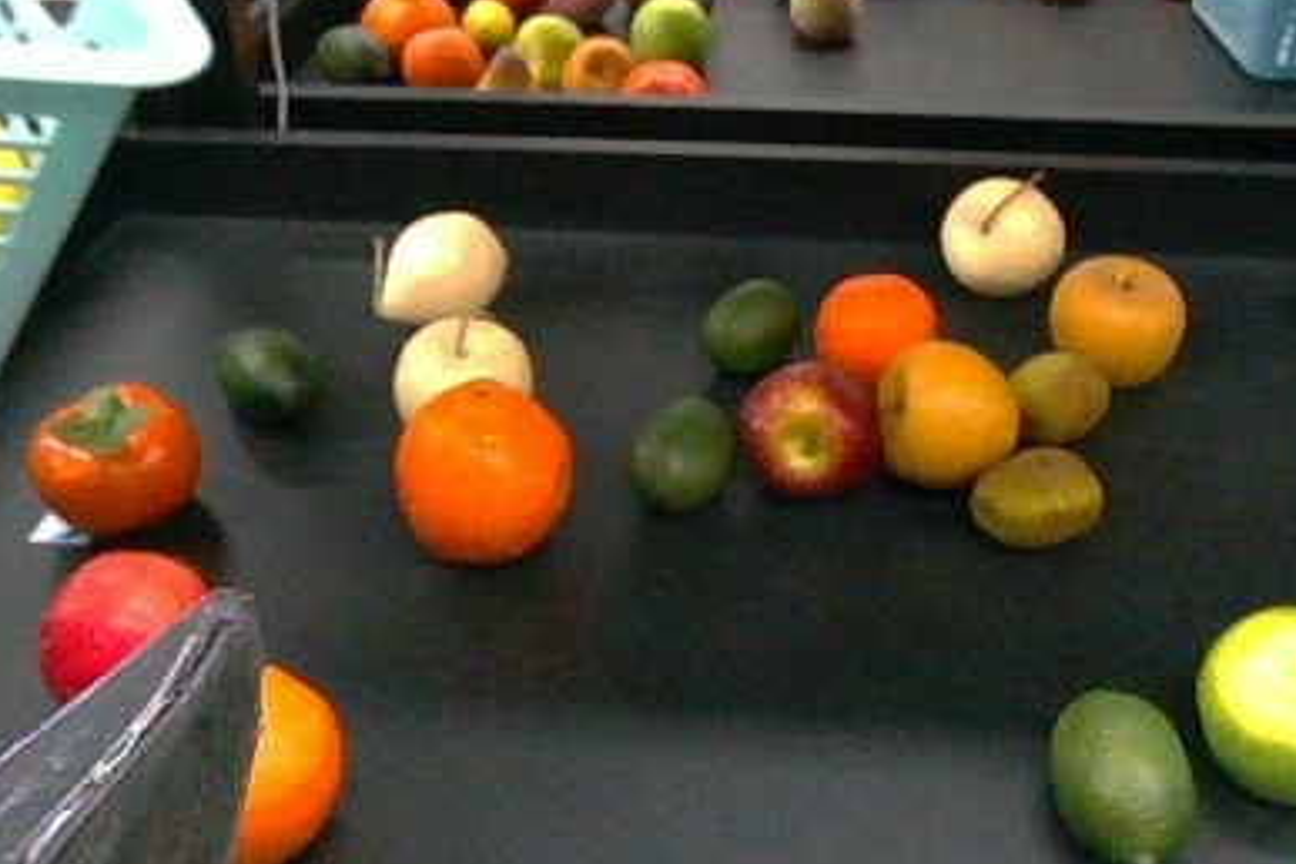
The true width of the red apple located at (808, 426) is 8.0 centimetres.
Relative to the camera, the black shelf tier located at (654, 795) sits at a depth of 60.7 centimetres.
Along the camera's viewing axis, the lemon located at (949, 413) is 77.2 centimetres out.
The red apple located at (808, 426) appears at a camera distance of 76.6 centimetres.
